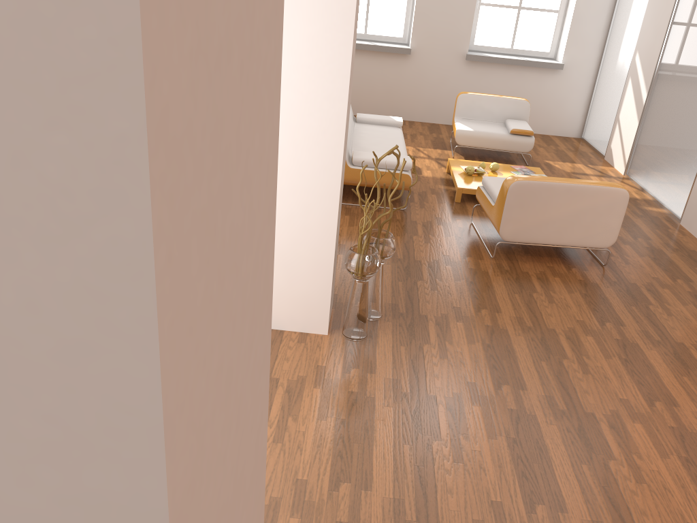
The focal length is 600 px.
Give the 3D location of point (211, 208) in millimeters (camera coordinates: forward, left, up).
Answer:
(521, 118, 46)

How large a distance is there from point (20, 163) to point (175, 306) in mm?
142

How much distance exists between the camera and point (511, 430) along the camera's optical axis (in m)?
2.87

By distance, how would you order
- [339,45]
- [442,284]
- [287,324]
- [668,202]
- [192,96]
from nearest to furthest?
[192,96] → [339,45] → [287,324] → [442,284] → [668,202]

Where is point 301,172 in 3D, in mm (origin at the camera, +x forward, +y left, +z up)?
(3067, 240, 451)

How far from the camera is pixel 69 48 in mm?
335

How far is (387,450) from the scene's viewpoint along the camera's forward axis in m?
2.68

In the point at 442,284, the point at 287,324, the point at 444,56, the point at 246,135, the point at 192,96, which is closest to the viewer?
the point at 192,96

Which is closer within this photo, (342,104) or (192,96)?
(192,96)

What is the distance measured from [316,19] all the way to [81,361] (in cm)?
260

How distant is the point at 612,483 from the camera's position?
262 cm

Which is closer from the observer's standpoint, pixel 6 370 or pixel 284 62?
pixel 6 370

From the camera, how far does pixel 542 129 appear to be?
8.77 m

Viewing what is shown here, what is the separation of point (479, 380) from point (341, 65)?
1.76 m

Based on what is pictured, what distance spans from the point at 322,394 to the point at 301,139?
4.15 feet

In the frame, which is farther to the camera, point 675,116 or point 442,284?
point 675,116

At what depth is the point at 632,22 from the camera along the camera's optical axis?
7.41m

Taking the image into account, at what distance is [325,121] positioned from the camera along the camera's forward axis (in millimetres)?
2949

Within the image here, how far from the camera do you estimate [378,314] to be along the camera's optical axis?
12.0 ft

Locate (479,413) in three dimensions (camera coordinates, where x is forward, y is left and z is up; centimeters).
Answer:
(297, -64, -74)

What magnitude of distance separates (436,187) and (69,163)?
19.3 ft

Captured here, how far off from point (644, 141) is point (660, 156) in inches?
18.4

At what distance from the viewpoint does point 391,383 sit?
3119 mm
